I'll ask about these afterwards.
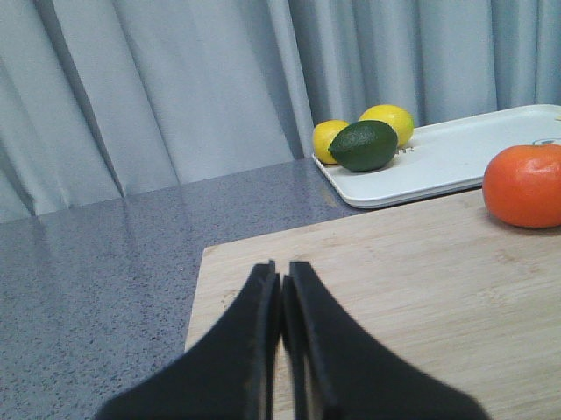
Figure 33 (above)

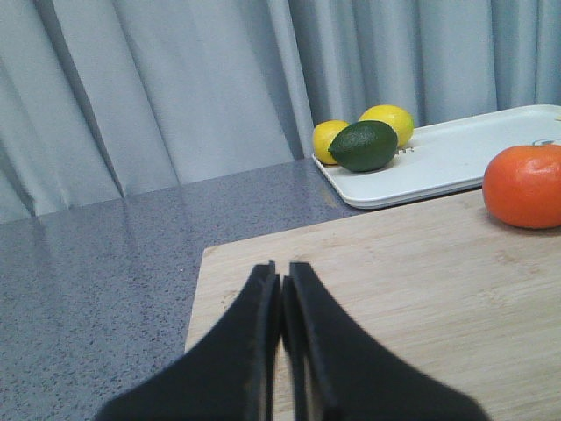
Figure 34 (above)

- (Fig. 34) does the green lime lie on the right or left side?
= right
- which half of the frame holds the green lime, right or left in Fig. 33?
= right
